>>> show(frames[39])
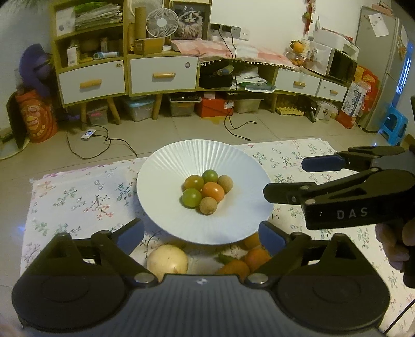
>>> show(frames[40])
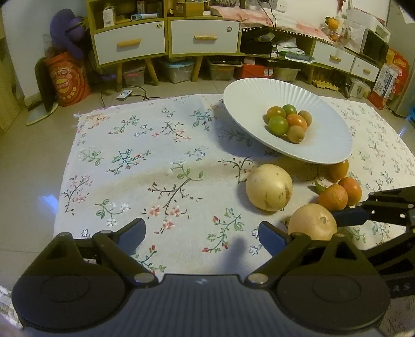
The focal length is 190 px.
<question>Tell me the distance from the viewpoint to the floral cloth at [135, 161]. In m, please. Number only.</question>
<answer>0.221</answer>
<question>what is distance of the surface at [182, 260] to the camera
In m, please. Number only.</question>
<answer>0.158</answer>
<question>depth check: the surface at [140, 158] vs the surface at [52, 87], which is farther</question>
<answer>surface at [52, 87]</answer>
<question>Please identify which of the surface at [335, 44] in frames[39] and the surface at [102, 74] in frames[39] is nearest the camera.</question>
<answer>surface at [102, 74] in frames[39]</answer>
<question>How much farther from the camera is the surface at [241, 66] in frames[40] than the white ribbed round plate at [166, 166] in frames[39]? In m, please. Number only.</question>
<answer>0.663</answer>
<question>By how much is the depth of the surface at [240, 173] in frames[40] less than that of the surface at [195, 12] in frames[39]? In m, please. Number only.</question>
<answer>0.656</answer>
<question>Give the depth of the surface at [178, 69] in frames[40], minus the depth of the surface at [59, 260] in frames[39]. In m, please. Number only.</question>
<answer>0.908</answer>
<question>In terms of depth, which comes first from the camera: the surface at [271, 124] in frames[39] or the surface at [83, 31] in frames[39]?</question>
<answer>surface at [83, 31] in frames[39]</answer>
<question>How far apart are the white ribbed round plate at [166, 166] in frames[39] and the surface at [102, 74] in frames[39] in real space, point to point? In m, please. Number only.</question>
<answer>0.811</answer>
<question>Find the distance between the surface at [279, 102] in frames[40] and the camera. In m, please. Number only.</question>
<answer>0.302</answer>
